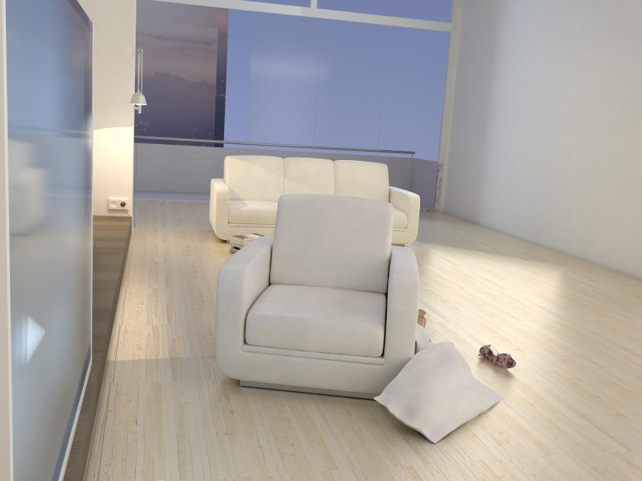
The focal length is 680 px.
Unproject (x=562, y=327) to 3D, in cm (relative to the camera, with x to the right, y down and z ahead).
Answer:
(162, 58, 452)

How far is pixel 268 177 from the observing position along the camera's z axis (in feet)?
24.1

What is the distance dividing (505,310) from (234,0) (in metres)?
6.45

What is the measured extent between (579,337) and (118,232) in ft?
12.9

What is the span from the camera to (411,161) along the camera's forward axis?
1045 centimetres

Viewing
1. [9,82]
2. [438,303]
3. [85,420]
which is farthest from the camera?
[438,303]

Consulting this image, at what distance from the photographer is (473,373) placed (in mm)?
3532

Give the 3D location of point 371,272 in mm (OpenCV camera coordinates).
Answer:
(266, 168, 3547)

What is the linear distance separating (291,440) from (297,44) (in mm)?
7942

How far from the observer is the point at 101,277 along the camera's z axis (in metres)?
4.41

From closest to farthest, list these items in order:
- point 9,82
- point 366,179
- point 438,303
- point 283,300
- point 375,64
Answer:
point 9,82, point 283,300, point 438,303, point 366,179, point 375,64

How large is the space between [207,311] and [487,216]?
5.78 metres

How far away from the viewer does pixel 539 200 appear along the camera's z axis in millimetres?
8009

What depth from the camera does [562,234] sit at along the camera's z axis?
755cm

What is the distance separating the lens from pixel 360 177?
7.62 metres

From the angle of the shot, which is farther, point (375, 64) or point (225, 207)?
point (375, 64)

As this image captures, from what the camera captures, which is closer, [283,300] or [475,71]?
[283,300]

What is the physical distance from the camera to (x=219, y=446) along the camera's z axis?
2.57 m

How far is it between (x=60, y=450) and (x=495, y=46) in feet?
27.8

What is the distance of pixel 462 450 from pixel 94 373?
59.9 inches

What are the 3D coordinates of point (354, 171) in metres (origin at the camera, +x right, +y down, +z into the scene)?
(0.38, -0.77, 7.63)

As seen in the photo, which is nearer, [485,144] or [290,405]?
[290,405]

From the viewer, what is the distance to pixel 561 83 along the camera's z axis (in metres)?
7.63
